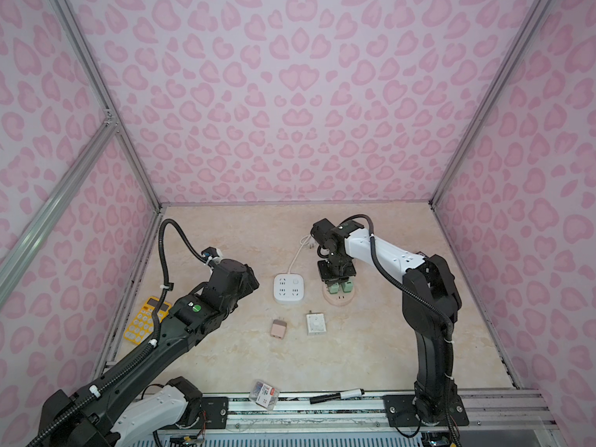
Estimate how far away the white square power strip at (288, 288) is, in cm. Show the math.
Real size ≈ 10.2 cm
Endpoints: (273, 288), (304, 288)
Apparent size = 304 − 273 = 31 px
Focal length ≈ 290 px
Distance from the camera = focal length × real size / apparent size = 290 × 10.2 / 31 = 95.4 cm
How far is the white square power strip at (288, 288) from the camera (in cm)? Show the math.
Real size ≈ 10.4 cm
Endpoints: (288, 272), (288, 303)
Apparent size = 303 − 272 = 31 px
Distance from the camera = focal length × real size / apparent size = 290 × 10.4 / 31 = 97.3 cm
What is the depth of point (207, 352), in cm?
85.5
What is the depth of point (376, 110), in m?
0.962
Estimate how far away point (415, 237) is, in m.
1.116
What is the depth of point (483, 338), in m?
0.873
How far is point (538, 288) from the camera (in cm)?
79.0
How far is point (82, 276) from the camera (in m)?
0.838
